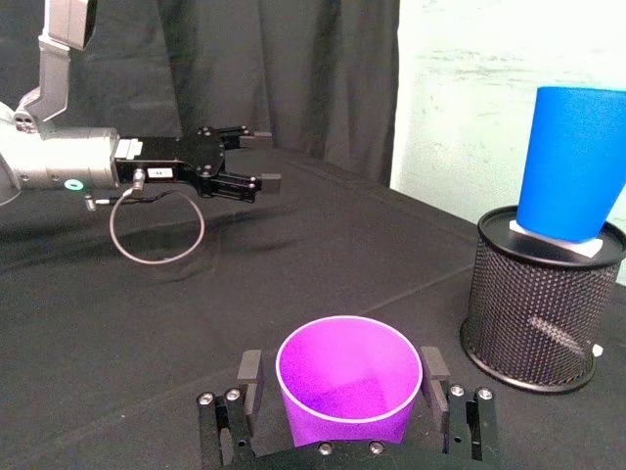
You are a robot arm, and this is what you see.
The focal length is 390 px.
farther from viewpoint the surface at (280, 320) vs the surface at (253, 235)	the surface at (253, 235)
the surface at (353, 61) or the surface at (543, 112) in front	the surface at (543, 112)
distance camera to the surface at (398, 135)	97.6 cm
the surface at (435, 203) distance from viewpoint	93.3 cm
